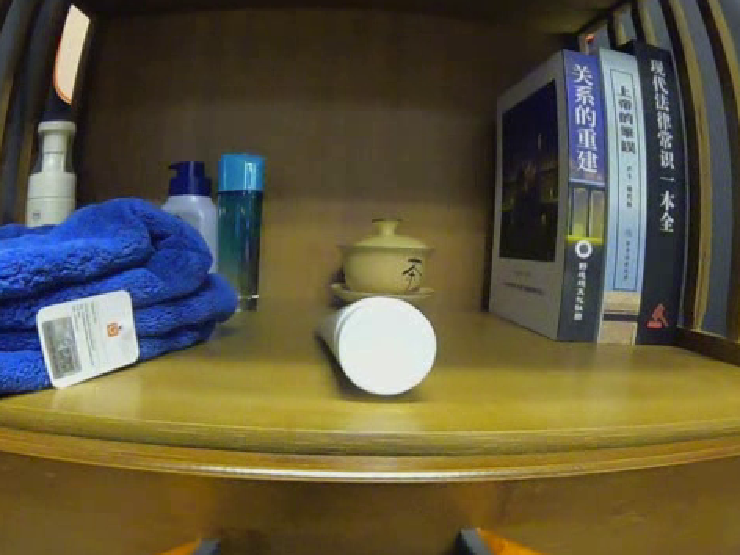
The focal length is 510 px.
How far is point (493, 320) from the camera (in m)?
0.427
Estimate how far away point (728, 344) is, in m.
0.276
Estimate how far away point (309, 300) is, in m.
0.498
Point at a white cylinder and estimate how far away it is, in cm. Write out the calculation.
Position in the image: (380, 342)
Endpoints: (342, 371), (422, 315)
Span in the image = sqrt((422 - 342)**2 + (371 - 315)**2) = 98 px
Real span ~ 3.8 cm
Distance = focal length * real span / span in the image = 510 * 3.8 / 98 = 19.8 cm
